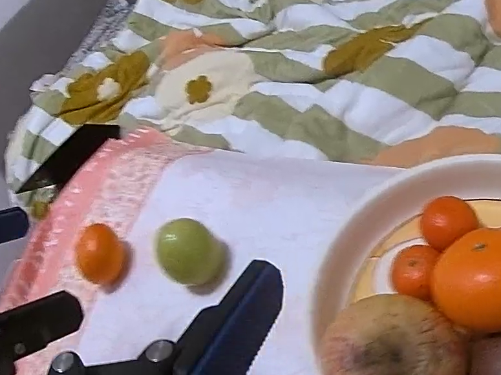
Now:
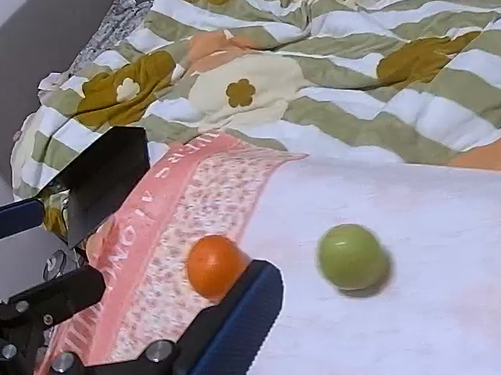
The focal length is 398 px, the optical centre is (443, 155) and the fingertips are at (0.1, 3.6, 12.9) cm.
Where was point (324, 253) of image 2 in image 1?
[159, 246]
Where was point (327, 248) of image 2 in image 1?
[161, 241]
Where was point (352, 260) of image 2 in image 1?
[176, 255]
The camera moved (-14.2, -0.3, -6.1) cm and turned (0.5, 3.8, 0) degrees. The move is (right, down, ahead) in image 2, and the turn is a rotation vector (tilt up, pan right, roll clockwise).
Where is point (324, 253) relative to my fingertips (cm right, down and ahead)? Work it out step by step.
In image 1: (159, 246)
Lens distortion: too large to triangulate
Estimated depth ≈ 28.7 cm
Right of the camera ≈ -9.0 cm
Down from the camera ≈ 7.5 cm
Offset = (right, down, depth) - fingertips = (-9.0, 7.5, 28.7) - (0.1, 3.6, 12.9) = (-9.1, 3.9, 15.8) cm
Would the fingertips close on that exact spot? no
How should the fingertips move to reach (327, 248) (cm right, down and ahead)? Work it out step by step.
In image 1: (161, 241)
Lens distortion: too large to triangulate
Estimated depth ≈ 28.7 cm
Right of the camera ≈ -8.8 cm
Down from the camera ≈ 7.1 cm
Offset = (right, down, depth) - fingertips = (-8.8, 7.1, 28.7) - (0.1, 3.6, 12.9) = (-8.9, 3.5, 15.8) cm
Would the fingertips close on that exact spot? no
